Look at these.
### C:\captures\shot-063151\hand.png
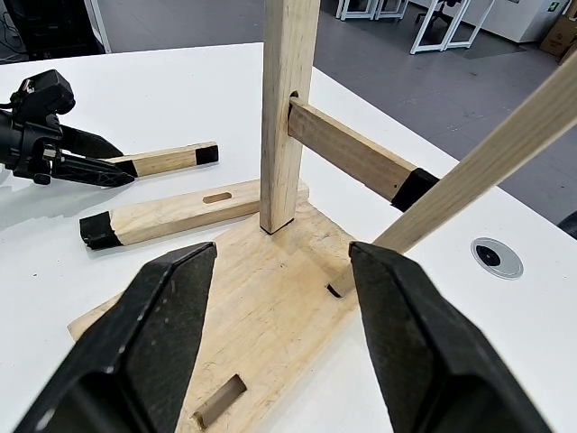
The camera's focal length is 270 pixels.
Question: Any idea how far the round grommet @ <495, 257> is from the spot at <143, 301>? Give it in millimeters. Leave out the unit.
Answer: 382

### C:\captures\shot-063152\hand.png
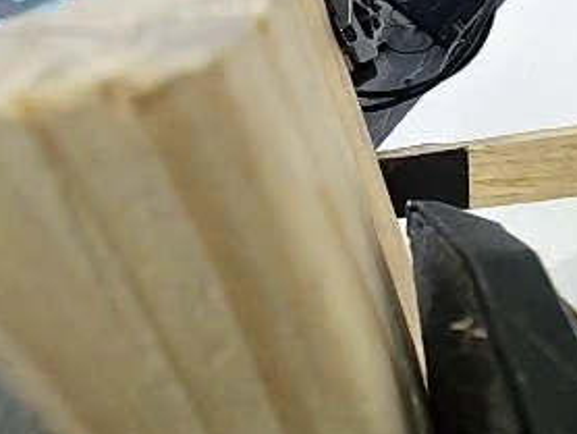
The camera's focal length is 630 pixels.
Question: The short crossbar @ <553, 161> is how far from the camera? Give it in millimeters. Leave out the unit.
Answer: 188

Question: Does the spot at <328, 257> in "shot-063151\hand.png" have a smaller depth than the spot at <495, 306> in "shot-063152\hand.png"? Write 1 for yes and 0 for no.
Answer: 0

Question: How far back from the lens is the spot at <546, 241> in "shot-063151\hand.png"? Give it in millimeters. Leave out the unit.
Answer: 348

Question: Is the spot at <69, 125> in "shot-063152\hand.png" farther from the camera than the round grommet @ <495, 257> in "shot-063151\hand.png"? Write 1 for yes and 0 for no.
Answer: 0

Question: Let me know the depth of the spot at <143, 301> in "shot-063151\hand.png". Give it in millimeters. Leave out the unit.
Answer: 59

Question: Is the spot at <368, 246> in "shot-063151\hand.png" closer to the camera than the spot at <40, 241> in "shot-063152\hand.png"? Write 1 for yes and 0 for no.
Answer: 0

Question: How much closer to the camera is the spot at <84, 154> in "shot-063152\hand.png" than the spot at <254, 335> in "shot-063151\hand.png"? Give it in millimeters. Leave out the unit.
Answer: 165

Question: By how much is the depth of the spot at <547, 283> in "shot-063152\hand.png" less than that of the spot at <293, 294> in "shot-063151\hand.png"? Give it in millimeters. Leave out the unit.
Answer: 173

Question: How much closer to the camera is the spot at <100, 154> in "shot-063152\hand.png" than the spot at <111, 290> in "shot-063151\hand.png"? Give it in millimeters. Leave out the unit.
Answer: 202

